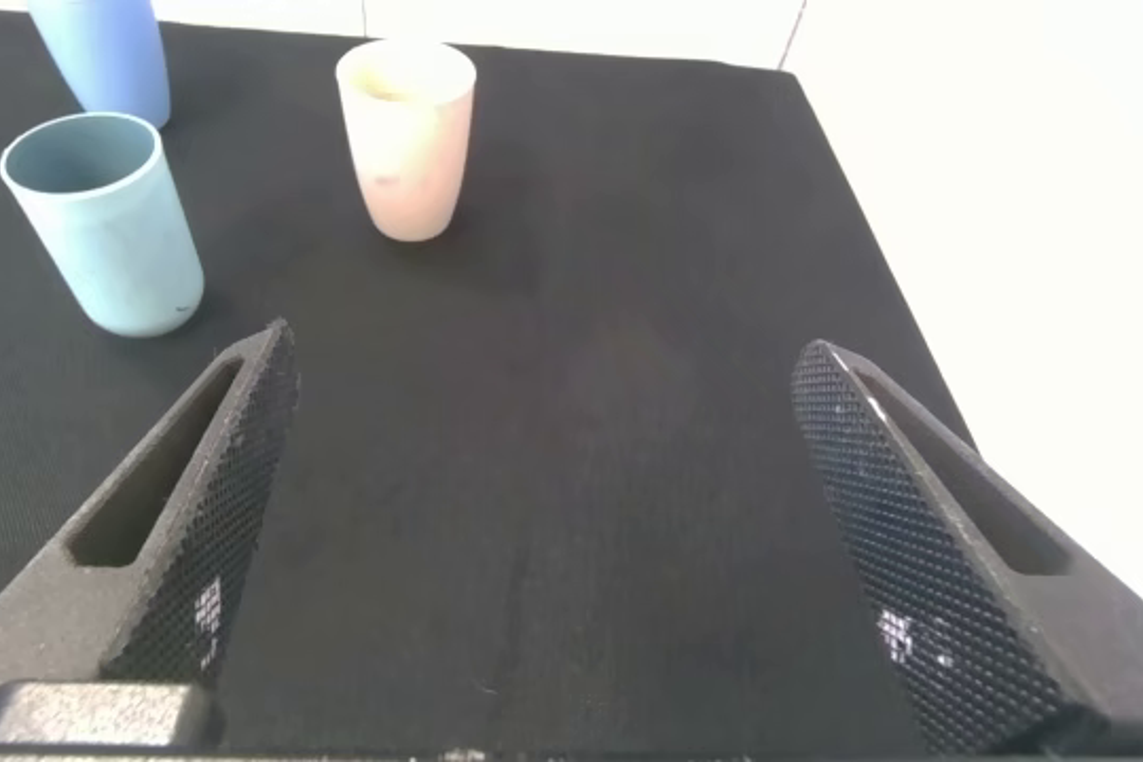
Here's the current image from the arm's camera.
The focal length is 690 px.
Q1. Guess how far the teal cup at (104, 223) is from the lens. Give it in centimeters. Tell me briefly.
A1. Estimated at 32 cm.

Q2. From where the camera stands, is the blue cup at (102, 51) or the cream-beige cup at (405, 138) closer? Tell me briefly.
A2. It looks like the cream-beige cup is nearer.

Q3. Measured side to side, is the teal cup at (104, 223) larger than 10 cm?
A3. No

